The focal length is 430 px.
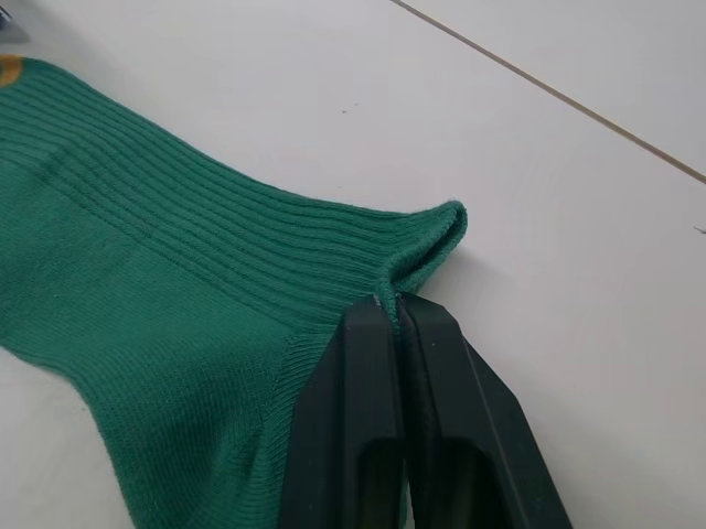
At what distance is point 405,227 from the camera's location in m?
0.11

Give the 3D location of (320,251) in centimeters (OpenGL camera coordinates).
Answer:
(-0.8, 0.2, -11.1)

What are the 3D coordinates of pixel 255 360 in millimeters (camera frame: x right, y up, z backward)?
(-21, -21, -93)

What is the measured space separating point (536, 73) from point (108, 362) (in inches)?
6.91

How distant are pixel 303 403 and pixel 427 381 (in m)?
0.02

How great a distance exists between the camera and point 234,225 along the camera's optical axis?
4.65 inches

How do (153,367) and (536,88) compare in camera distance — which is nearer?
(153,367)

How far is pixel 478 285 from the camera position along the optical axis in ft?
0.39

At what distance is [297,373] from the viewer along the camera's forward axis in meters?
0.09

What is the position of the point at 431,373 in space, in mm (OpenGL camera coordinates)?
(12, -17, -64)

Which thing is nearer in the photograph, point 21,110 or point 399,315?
point 399,315

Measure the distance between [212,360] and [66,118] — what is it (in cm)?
10.3

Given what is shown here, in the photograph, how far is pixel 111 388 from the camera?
0.269 feet

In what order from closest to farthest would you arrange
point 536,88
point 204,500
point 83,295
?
point 204,500 → point 83,295 → point 536,88

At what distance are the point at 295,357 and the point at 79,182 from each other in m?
0.09

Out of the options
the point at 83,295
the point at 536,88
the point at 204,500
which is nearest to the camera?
the point at 204,500

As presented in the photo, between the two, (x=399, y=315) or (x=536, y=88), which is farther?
(x=536, y=88)

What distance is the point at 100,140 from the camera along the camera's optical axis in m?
0.13

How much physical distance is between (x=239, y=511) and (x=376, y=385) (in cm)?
3.6

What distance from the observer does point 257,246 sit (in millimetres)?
115

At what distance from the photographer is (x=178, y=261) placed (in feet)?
0.37

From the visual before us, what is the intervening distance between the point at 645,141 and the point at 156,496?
18.1cm

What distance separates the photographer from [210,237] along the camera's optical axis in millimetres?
116
